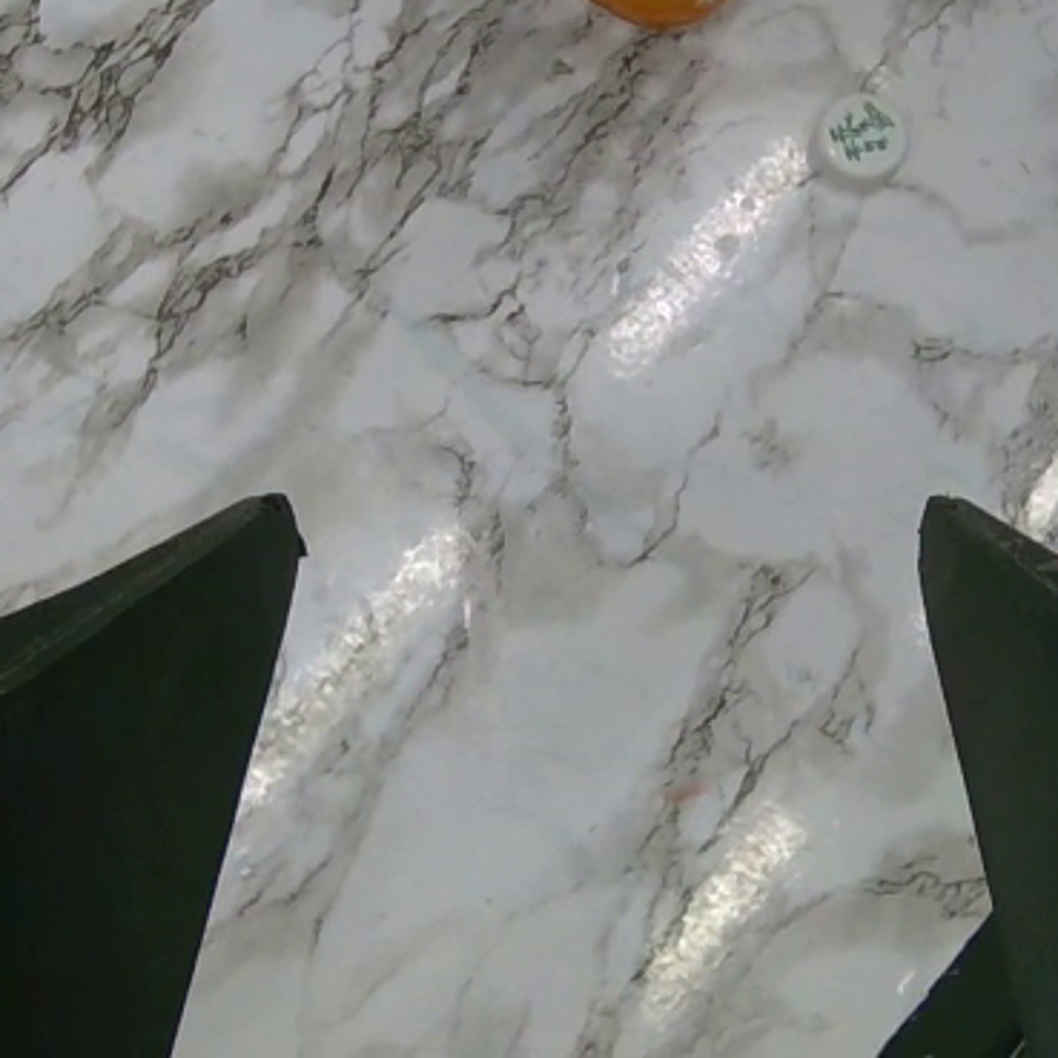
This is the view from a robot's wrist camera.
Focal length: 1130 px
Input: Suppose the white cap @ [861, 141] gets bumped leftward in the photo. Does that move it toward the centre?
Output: Yes.
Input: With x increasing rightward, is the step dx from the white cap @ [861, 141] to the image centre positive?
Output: No.
